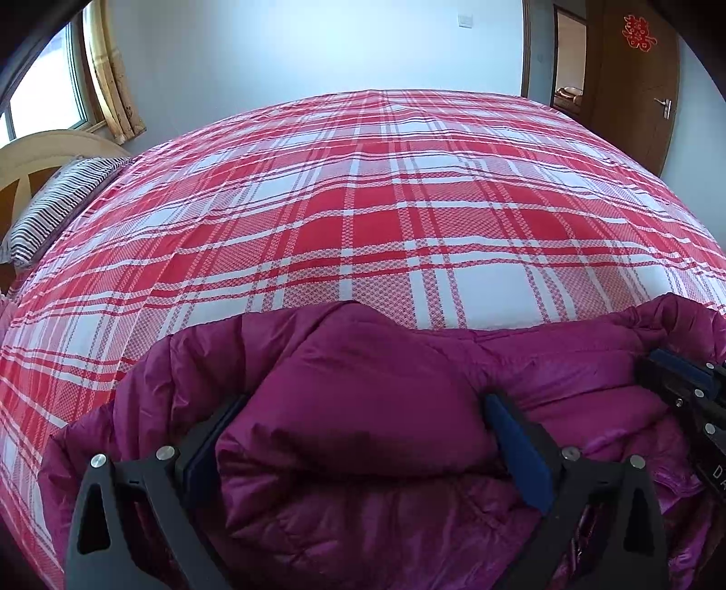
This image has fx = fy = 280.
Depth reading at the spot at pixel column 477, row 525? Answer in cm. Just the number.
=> 7.2
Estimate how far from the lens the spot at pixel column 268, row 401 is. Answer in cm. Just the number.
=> 8.5
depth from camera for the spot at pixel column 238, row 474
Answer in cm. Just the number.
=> 7.7
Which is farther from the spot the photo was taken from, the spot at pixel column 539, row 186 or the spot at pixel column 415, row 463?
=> spot at pixel column 539, row 186
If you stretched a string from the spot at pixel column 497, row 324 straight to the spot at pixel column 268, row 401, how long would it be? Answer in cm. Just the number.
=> 11.1
